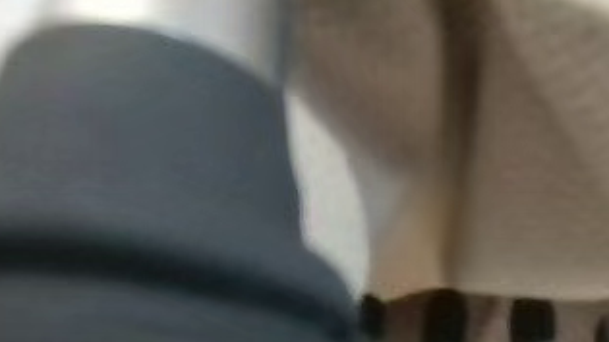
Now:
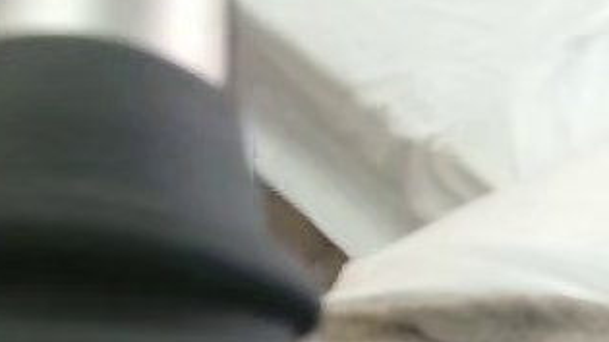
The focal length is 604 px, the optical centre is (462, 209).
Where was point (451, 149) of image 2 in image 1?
out of view
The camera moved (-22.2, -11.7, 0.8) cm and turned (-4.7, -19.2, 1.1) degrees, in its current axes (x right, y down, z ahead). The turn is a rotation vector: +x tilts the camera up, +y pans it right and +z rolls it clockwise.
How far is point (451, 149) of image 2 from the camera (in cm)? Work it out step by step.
In image 1: out of view, so can't triangulate
Depth ~ 46.5 cm
